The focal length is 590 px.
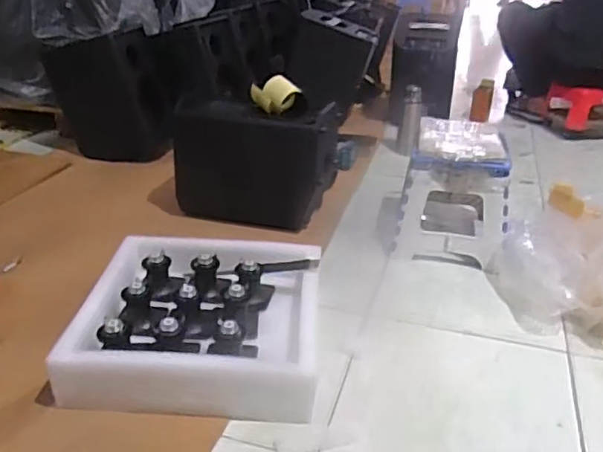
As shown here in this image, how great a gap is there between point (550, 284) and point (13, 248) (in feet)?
4.057

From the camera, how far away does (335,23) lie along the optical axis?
2.212 m

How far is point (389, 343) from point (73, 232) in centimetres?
87.6

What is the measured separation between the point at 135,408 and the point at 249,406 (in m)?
0.179

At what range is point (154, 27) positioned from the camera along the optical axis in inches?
91.27

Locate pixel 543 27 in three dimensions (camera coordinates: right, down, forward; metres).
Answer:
(0.945, -0.778, 2.294)

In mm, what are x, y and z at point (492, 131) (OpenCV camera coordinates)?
(482, -237, 1479)

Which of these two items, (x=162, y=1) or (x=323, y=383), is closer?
(x=323, y=383)

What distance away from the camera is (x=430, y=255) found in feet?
4.495

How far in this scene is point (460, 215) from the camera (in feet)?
5.192

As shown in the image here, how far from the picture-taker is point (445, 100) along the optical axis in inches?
88.03

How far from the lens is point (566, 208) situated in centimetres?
126.5

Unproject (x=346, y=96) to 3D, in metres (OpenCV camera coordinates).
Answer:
(0.175, -0.500, 2.259)

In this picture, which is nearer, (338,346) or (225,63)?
(338,346)

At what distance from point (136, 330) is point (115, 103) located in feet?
3.223

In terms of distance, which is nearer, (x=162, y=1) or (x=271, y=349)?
(x=271, y=349)

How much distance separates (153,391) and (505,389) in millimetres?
607

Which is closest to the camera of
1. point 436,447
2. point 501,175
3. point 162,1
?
point 436,447

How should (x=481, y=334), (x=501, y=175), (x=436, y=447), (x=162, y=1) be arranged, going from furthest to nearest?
(x=162, y=1)
(x=501, y=175)
(x=481, y=334)
(x=436, y=447)

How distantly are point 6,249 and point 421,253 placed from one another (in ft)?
3.275

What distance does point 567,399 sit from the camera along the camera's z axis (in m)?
1.014

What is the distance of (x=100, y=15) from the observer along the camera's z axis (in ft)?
6.628

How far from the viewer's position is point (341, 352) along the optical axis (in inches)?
43.07
